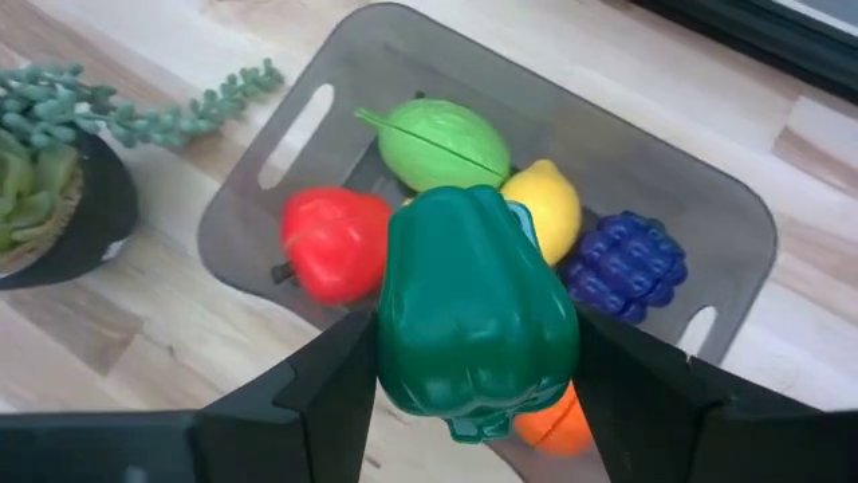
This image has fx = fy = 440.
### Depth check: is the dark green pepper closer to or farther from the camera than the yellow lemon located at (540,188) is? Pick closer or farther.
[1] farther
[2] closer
2

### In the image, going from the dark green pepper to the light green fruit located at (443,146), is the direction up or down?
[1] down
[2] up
2

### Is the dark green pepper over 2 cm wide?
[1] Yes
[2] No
1

